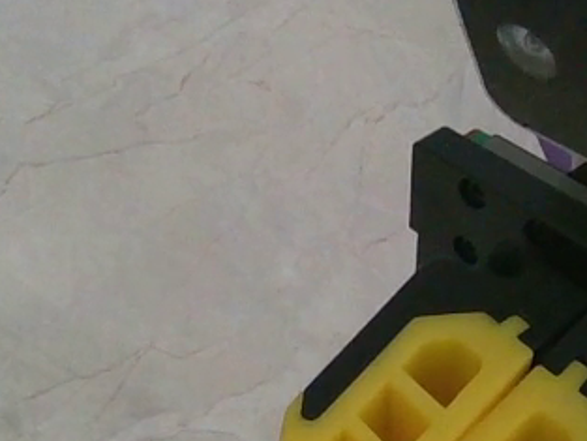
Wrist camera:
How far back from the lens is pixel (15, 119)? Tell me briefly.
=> Its depth is about 28.1 centimeters.
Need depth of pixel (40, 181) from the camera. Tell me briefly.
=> It's 28.2 centimeters away.
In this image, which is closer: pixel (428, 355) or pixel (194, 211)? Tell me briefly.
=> Pixel (428, 355) is the nearer one.
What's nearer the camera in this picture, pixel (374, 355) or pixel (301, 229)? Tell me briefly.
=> Going with pixel (374, 355).
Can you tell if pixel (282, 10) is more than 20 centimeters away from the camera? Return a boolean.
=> True
